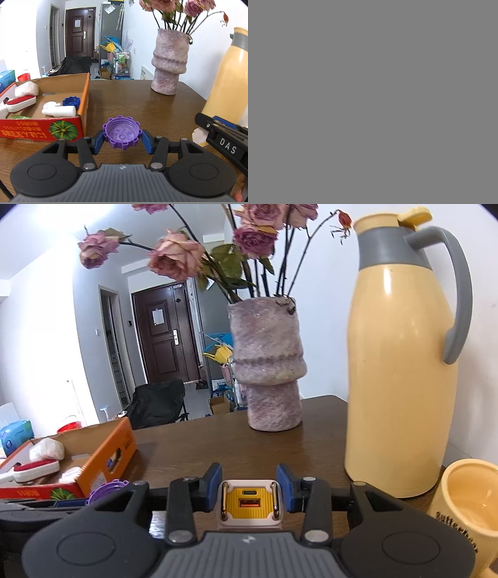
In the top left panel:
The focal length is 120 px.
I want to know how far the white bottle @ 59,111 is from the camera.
25.5 cm
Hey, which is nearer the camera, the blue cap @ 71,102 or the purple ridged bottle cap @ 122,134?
The purple ridged bottle cap
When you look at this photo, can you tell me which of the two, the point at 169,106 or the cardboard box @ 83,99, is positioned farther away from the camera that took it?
The point at 169,106
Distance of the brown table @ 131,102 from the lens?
35.8 cm
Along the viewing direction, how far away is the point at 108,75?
208.7 cm
